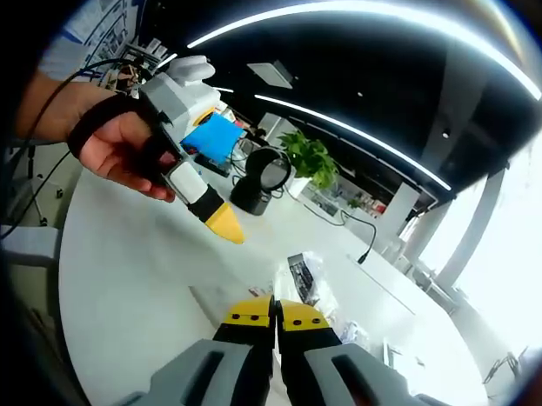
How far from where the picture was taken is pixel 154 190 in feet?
0.453

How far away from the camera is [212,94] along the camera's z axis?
0.483 feet

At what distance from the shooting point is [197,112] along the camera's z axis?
142mm

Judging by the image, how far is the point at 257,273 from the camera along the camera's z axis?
203 mm

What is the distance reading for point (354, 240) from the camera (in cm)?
77.7

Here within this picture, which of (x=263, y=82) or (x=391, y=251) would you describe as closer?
(x=391, y=251)

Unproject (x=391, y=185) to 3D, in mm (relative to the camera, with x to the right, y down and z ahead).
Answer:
(3414, -522, 4410)

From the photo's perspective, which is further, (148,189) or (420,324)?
(420,324)

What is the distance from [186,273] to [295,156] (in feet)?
2.574

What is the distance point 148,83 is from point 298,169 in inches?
31.64

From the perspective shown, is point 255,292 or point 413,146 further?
point 413,146

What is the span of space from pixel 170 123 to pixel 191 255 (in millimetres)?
124

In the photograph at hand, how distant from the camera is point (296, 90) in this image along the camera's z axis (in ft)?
12.247

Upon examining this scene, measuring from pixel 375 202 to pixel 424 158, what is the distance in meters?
2.258

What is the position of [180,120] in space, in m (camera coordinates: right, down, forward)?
(-0.076, -0.069, 0.129)

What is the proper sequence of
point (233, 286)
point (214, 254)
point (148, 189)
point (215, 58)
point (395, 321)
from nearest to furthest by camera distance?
point (148, 189), point (233, 286), point (214, 254), point (395, 321), point (215, 58)

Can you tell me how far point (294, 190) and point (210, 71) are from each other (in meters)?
0.828

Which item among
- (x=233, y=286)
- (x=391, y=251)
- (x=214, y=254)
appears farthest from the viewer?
(x=391, y=251)

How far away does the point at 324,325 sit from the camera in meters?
0.068

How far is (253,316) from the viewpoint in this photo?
0.259ft

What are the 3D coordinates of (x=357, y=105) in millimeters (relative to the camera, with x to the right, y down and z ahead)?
(1596, -1854, 2832)

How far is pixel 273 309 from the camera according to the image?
0.091m

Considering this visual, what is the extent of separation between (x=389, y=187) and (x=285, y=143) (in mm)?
4878
